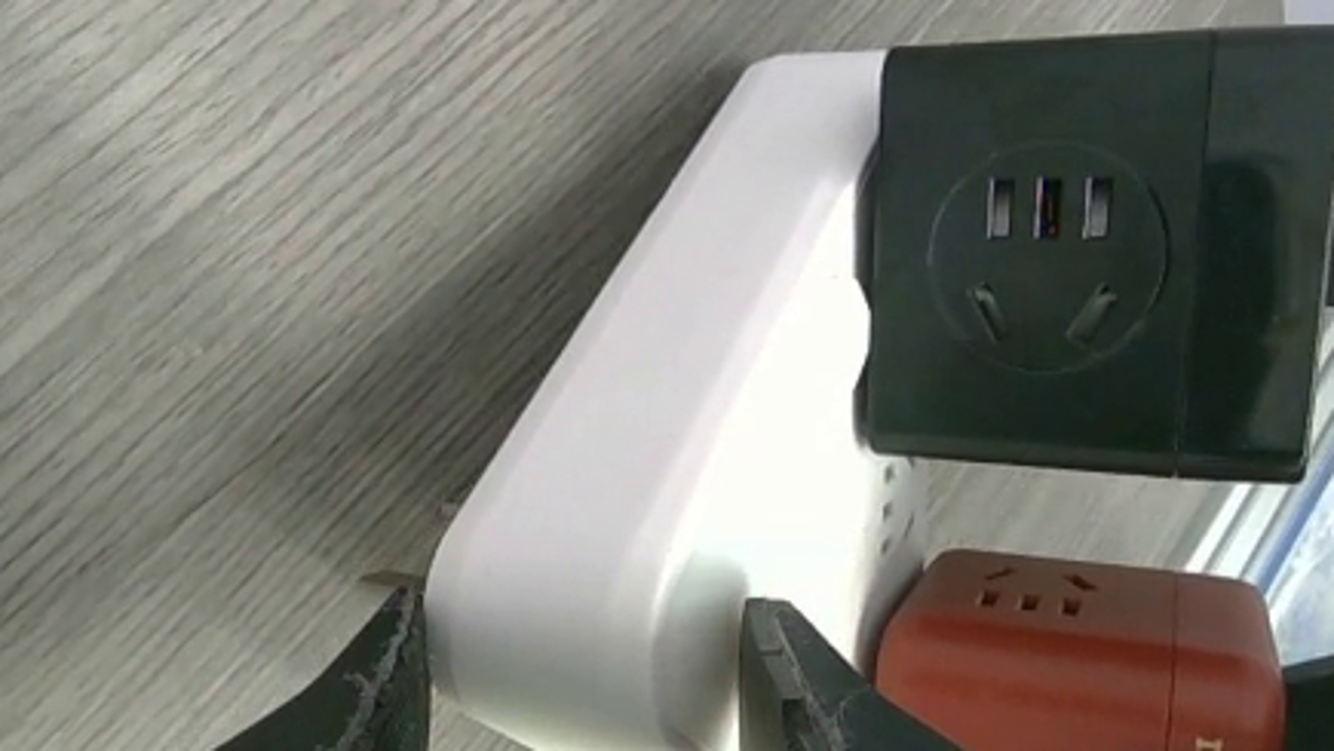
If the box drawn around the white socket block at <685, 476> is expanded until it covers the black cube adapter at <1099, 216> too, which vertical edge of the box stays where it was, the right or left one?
left
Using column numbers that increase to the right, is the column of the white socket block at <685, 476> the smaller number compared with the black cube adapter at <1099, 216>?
yes
